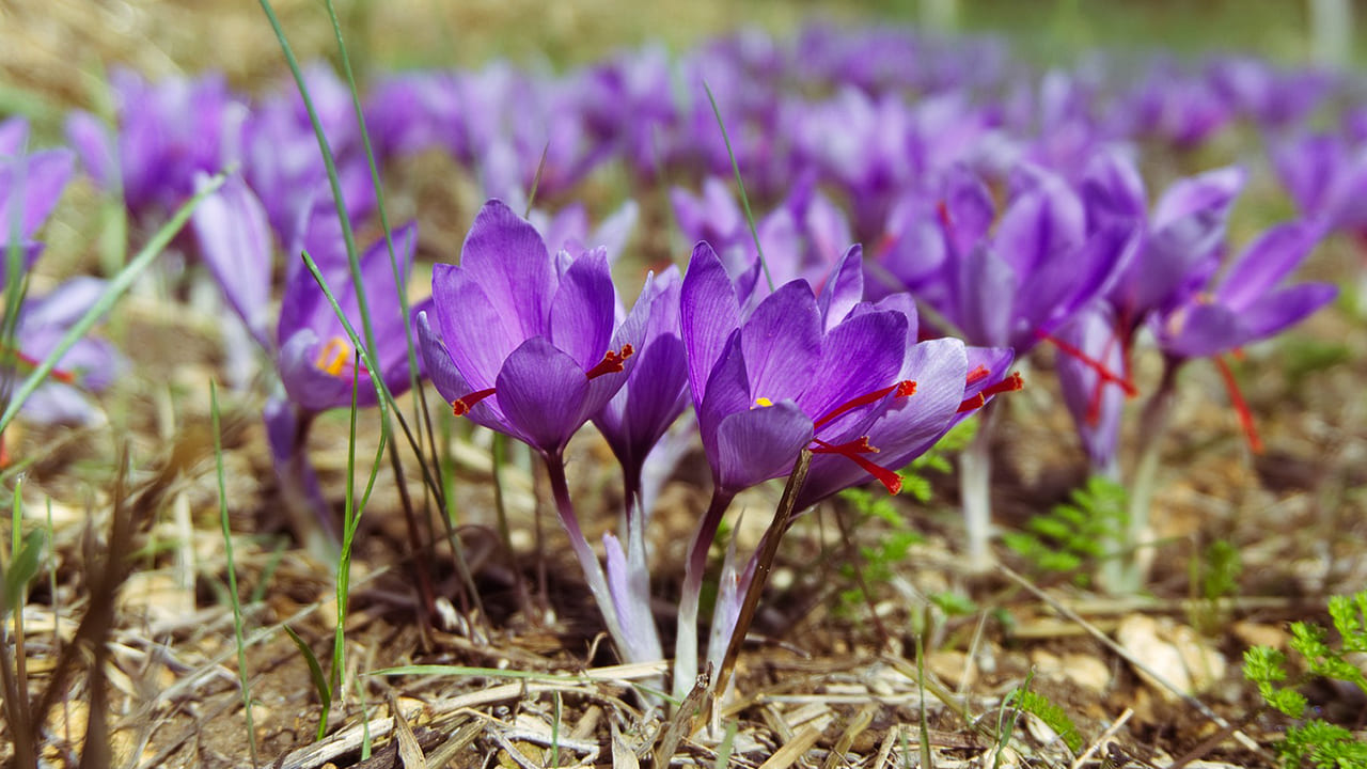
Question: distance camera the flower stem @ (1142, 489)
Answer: Roughly 34.1 centimetres from the viewpoint.

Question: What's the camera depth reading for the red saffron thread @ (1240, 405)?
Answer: 31.7 centimetres from the camera.

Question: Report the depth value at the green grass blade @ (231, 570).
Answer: 24.2 centimetres or so.

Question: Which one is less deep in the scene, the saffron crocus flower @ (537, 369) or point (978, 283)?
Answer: Going with the saffron crocus flower @ (537, 369).

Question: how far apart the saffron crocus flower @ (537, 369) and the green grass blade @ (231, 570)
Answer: 7.2 centimetres

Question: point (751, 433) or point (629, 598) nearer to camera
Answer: Should be point (751, 433).

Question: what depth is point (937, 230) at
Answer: Roughly 31.0 centimetres from the viewpoint.

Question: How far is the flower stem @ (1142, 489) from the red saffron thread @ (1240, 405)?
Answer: roughly 3.6 centimetres

